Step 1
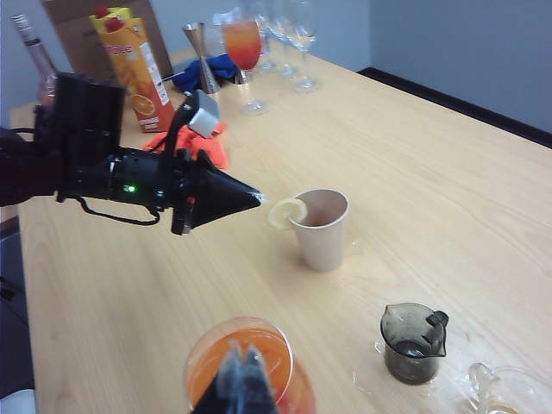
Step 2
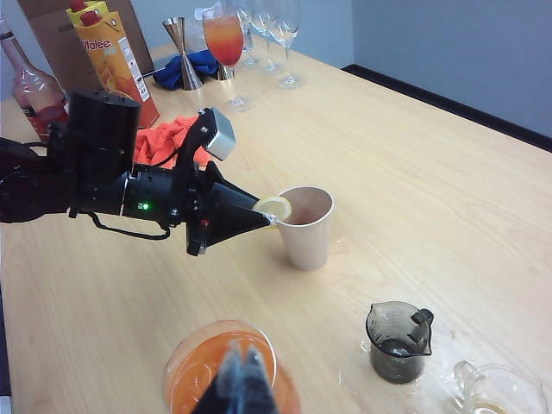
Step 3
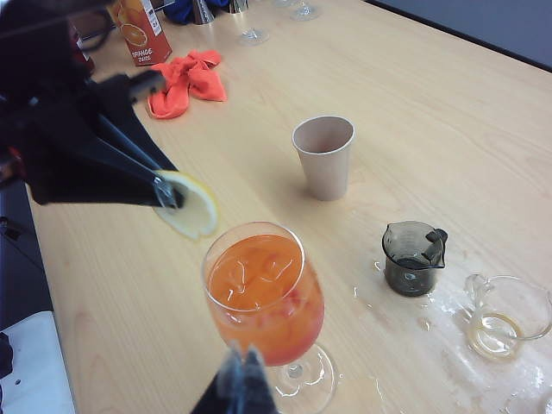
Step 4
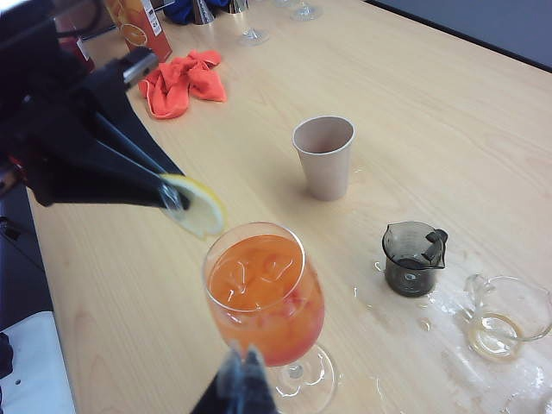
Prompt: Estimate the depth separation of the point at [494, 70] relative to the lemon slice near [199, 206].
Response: around 17.3 inches

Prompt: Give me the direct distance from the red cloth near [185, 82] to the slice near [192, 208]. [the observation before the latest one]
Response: around 23.8 inches

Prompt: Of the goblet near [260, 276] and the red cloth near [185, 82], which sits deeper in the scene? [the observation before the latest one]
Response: the red cloth

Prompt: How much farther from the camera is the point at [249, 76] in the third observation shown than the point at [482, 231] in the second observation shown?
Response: 10.1 inches

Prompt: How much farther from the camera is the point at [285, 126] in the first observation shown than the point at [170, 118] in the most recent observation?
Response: 4.3 inches

